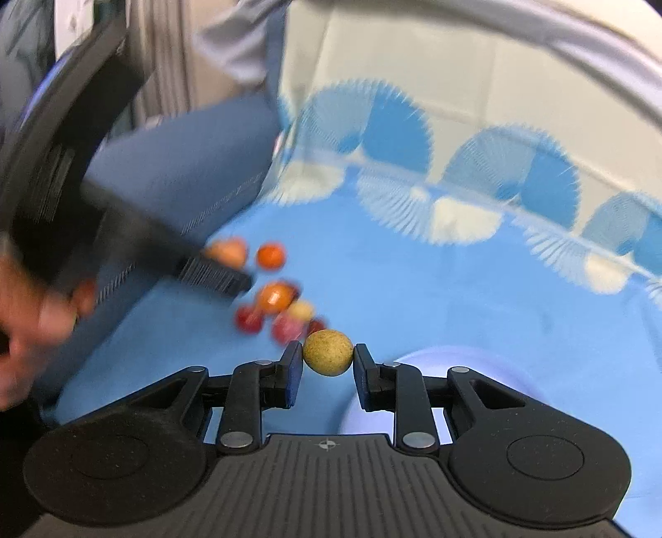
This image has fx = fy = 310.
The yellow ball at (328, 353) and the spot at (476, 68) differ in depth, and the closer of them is the yellow ball at (328, 353).
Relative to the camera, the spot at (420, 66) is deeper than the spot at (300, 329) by 0.127 m.
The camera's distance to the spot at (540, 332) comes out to 0.315 m.
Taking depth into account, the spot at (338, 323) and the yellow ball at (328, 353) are 0.201 m apart.
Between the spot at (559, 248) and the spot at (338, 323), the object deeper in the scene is the spot at (559, 248).
